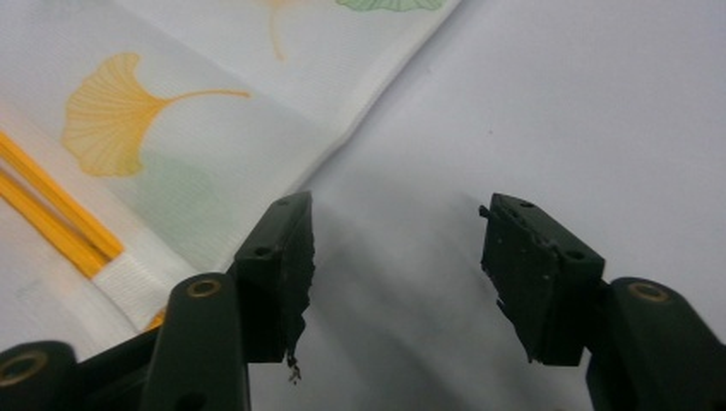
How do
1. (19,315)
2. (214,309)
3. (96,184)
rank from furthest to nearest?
(96,184) > (19,315) > (214,309)

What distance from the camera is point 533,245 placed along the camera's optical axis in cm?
7.7

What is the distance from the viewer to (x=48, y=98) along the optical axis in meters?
0.152

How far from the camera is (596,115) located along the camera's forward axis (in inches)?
6.01

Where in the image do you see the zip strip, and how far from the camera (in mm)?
(64,202), 134 mm

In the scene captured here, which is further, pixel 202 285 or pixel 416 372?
pixel 416 372

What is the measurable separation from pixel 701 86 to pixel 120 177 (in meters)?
0.242

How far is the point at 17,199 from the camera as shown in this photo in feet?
0.440

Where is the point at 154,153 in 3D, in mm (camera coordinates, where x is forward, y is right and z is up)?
(141, -79, 20)

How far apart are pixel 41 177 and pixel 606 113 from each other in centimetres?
22.3

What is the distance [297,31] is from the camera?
169mm

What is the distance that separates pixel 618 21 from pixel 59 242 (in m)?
0.255

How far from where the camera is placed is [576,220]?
0.132 meters

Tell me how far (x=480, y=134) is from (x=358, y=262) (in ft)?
0.234

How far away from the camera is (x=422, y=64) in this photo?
163 mm

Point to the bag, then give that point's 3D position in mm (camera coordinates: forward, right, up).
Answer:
(172, 127), at (146, -75, 31)

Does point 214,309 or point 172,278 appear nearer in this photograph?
point 214,309

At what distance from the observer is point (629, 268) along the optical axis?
0.125 m

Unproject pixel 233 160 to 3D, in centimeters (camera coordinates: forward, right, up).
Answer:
(14.1, -4.9, 1.7)
